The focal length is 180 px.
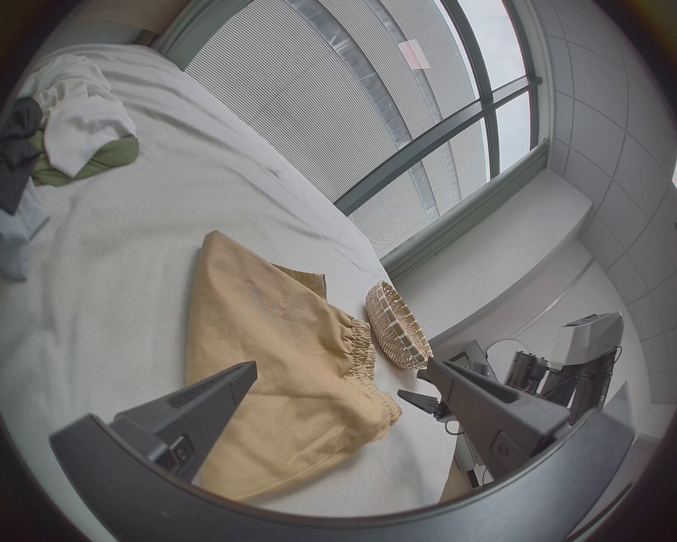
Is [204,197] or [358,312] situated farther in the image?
[358,312]

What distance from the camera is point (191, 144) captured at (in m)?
0.247

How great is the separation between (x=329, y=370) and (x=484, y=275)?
2.026 m

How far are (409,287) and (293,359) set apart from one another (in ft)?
6.439

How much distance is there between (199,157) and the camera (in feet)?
0.830

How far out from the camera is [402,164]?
1148 millimetres

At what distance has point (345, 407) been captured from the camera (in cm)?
14.5

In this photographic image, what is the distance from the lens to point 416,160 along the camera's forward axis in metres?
1.139

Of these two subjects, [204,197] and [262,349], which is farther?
[204,197]

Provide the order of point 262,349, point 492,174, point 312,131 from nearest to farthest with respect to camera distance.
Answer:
point 262,349 → point 312,131 → point 492,174

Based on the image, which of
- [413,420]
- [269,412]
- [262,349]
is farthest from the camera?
[413,420]

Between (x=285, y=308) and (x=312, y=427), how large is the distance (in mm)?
129

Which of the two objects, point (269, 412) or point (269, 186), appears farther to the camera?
point (269, 186)

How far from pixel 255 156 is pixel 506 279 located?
222.1 cm

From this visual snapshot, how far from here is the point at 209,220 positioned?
8.46 inches

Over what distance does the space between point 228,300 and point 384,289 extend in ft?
1.604

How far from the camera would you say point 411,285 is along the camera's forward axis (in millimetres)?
1922

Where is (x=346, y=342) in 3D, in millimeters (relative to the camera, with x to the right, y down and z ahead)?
(11, 99, 245)

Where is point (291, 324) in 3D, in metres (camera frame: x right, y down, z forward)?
(-0.055, 0.062, 0.203)

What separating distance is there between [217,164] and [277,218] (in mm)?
173

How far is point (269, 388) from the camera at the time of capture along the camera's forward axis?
0.395 ft

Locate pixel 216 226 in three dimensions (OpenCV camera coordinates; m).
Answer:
(-0.170, -0.062, 0.220)

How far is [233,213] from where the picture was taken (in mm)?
265
